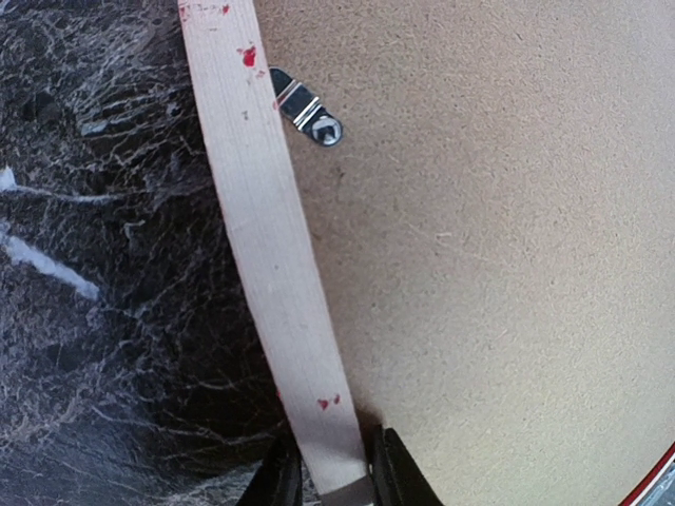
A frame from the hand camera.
[request] Of the two, point 624,242 and point 377,144, which one is farther back?
[reply] Point 624,242
[request] Would you say point 154,152 sits under 6 inches away from the camera? True or false?
[reply] True
[request] please estimate depth for point 112,447
[reply] About 3.3 inches
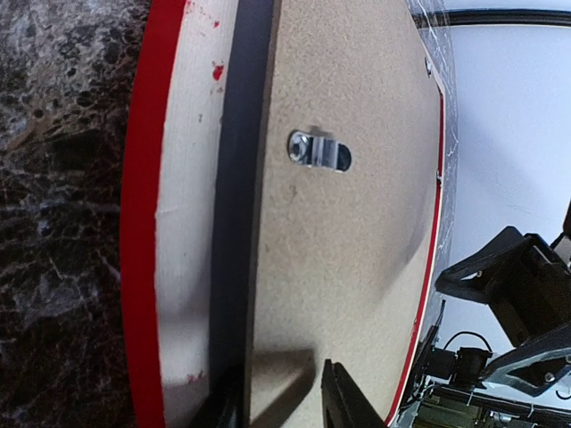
[request] Of the two, point 196,62 and point 348,290, which one is farther back?
[reply] Point 348,290
[request] Would you say point 293,245 sits under 2 inches away from the camera? True or false?
[reply] False
[request] please estimate depth for point 349,209
[reply] About 5.0 inches
